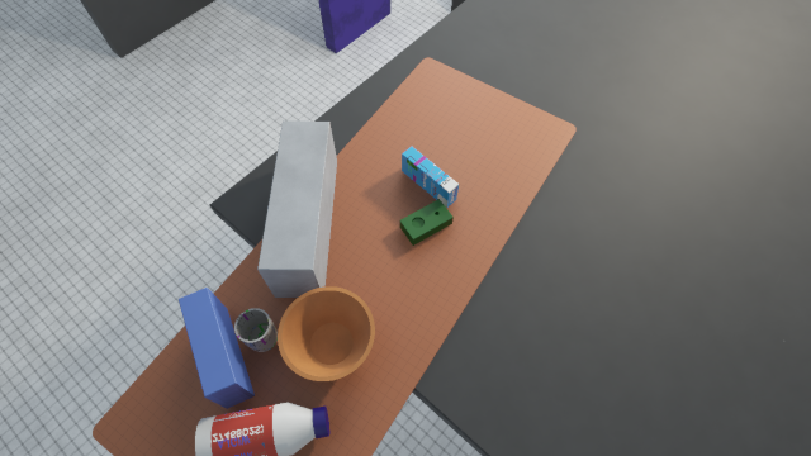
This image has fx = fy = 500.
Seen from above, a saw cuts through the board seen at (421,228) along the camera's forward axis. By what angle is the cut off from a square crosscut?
32°
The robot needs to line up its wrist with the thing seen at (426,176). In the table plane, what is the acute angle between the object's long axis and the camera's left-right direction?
45°
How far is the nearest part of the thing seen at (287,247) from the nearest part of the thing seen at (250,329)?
3.1 cm
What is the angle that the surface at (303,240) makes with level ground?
0°
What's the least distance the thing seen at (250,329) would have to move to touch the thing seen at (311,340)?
1.0 cm
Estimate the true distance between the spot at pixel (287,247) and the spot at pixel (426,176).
21.0 cm
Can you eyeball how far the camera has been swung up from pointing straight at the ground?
29°
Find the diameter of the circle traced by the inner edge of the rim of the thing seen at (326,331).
9.5 cm
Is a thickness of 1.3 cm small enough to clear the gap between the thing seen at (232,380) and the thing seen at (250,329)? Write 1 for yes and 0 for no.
0
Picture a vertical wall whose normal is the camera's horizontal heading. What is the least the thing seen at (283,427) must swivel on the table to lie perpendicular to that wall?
79°
